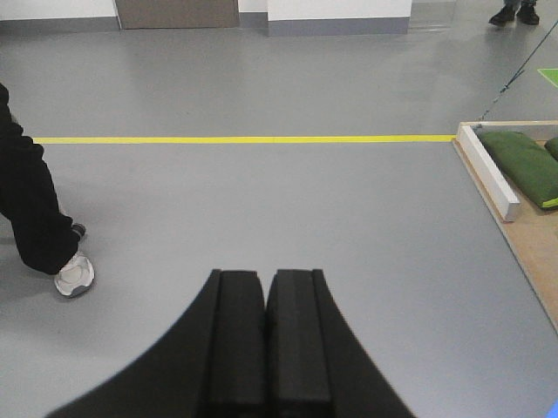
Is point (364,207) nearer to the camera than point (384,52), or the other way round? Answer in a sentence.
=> I'd say point (364,207).
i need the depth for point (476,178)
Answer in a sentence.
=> Its depth is about 159 centimetres.
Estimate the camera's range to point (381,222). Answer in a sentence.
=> The camera is 143 centimetres from point (381,222).
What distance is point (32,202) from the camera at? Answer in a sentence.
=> I'd estimate 109 centimetres.
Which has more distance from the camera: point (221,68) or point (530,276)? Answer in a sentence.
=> It's point (221,68).
